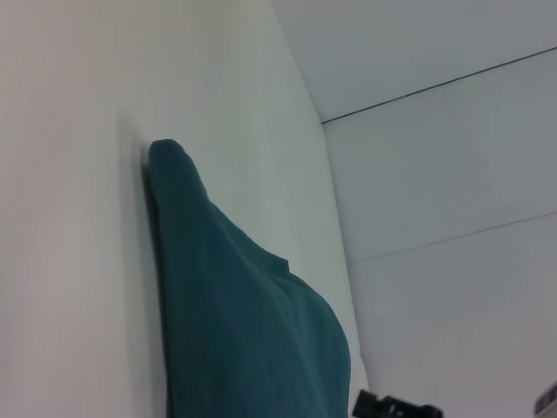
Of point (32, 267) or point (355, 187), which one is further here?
point (355, 187)

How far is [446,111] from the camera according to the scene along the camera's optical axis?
111.3cm

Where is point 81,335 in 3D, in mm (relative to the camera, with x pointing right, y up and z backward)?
(-79, -51, -221)

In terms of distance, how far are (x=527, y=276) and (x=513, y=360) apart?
0.476ft

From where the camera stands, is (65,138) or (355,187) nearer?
(65,138)

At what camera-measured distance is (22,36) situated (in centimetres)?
23.9

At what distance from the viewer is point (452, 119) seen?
3.604ft

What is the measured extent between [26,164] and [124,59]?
13.7 cm

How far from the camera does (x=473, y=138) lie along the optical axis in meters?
1.056

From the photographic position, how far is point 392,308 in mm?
959

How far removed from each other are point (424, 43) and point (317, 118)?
0.886 feet

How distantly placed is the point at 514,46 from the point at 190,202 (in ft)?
3.251

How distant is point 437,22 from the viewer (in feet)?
3.368

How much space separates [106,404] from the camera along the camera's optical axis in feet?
0.738

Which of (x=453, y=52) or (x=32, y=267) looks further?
(x=453, y=52)

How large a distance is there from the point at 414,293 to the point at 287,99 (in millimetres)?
411

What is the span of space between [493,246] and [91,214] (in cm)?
83.6

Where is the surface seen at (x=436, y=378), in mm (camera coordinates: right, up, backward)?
(266, -270, -869)

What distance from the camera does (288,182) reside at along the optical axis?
0.717m

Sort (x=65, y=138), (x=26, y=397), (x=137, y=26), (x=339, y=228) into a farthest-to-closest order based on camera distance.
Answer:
1. (x=339, y=228)
2. (x=137, y=26)
3. (x=65, y=138)
4. (x=26, y=397)

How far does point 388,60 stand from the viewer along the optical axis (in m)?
1.101

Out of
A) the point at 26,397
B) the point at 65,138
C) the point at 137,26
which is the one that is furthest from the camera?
the point at 137,26

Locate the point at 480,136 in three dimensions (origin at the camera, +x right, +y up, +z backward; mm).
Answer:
(410, 150, -1053)
